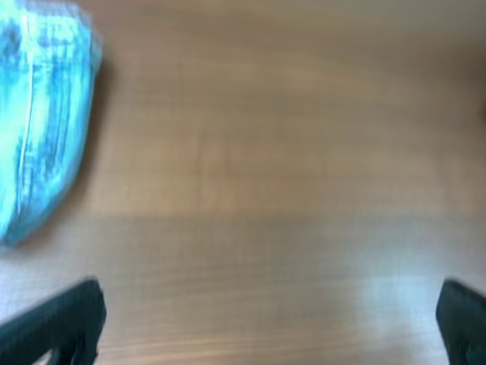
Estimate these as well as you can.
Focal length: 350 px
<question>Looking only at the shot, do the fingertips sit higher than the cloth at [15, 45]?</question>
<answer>No.</answer>
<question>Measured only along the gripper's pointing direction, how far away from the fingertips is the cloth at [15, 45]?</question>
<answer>0.292 m.</answer>
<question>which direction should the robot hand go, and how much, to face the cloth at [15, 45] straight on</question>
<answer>Left 0.257 m; up 0.037 m.</answer>
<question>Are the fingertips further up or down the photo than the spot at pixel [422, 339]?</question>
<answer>Up.</answer>
